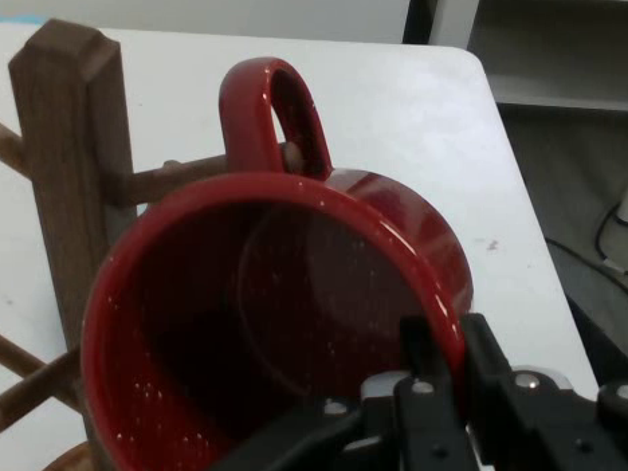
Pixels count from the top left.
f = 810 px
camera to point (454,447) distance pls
Maybe 12.1cm.
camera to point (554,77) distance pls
Maybe 151.1cm.
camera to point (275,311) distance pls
Maybe 25.2cm.
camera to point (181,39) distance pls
Maybe 80.1cm.
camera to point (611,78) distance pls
Maybe 153.0cm.
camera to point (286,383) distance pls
Maybe 25.4cm.
